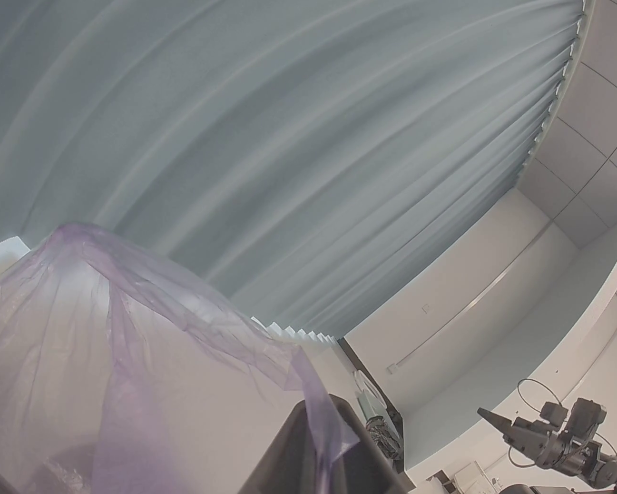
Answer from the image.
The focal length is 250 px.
**Question:** distance from camera to the spot at pixel x=461, y=281 in meters? Just the number.
**Answer:** 2.15

**Question:** Any idea how far the spot at pixel x=260, y=285 is from the spot at pixel x=408, y=234 in meters? Just the number.
**Answer:** 0.93

**Question:** What is the depth value of the spot at pixel x=260, y=285 in meters? Just the number.
**Answer:** 0.93

**Question:** If I'm looking through this camera, how far away is the spot at pixel x=408, y=234 in meters? Just the number.
**Answer:** 1.40

**Question:** For this image, determine the depth of the spot at pixel x=394, y=298. Give it in meters. Just the number.
**Answer:** 2.29

**Question:** is the spot at pixel x=335, y=354 further away than 1 m from cam
**Answer:** Yes.

**Question:** How far from the camera would you say the spot at pixel x=252, y=182 is in meters? Just the number.
**Answer:** 0.60

